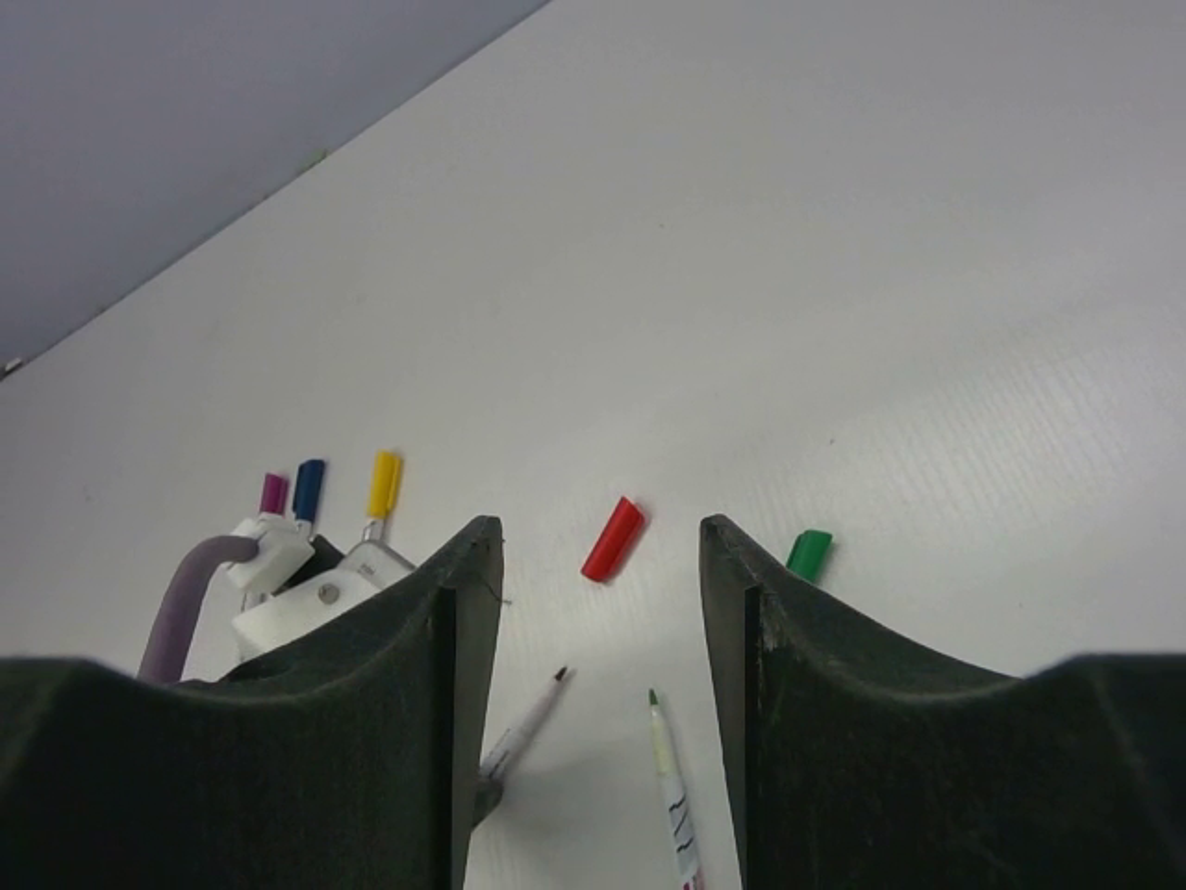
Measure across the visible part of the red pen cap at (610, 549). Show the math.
Actual size ≈ 3.9 cm
Opposite edges: (594, 579), (634, 506)
Apparent size = sqrt((634 - 594)^2 + (579 - 506)^2) = 83 px
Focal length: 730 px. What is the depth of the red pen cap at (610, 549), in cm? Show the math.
Distance = focal length * actual size / apparent size = 730 * 3.9 / 83 = 34.3 cm
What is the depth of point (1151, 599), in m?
0.243
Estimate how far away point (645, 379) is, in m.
0.374
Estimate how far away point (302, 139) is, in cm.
63.1
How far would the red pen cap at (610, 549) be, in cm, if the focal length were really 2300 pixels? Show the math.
Distance = focal length * actual size / apparent size = 2300 * 3.9 / 83 = 108.1 cm
